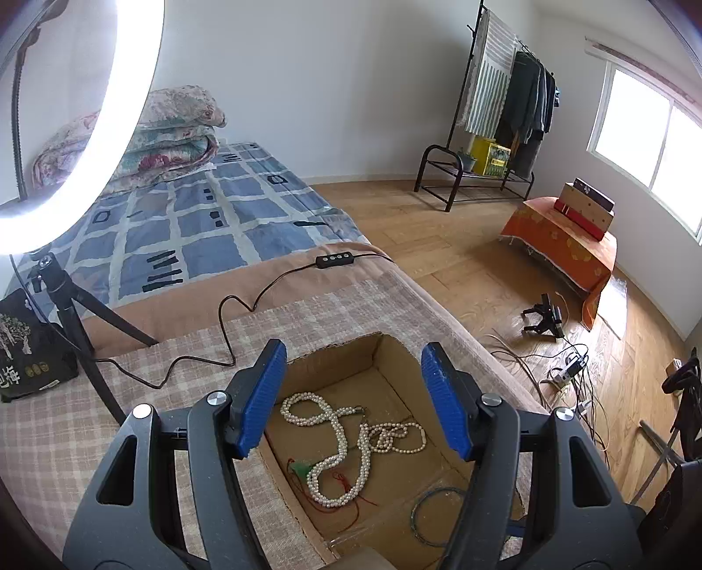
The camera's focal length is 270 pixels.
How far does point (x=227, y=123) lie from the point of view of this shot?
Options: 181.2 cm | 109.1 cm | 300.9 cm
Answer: 109.1 cm
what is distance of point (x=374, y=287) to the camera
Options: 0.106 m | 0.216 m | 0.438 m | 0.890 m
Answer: 0.438 m
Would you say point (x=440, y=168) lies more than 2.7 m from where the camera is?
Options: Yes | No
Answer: No
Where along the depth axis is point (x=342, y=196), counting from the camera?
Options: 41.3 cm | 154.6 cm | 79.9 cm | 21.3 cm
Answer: 154.6 cm
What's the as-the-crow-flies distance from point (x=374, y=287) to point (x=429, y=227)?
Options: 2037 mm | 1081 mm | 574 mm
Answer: 1081 mm
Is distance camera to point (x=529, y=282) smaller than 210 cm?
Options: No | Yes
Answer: Yes
